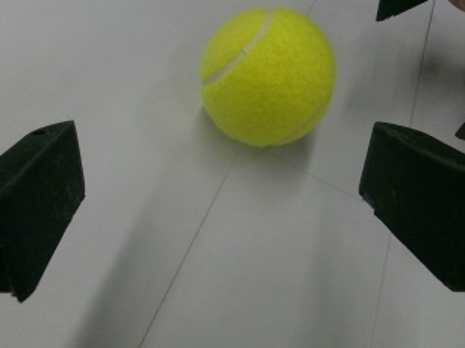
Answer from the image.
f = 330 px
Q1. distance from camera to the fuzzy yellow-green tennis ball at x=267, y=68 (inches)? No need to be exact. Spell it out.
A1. Five inches.

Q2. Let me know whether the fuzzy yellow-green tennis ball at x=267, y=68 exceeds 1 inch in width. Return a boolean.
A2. True

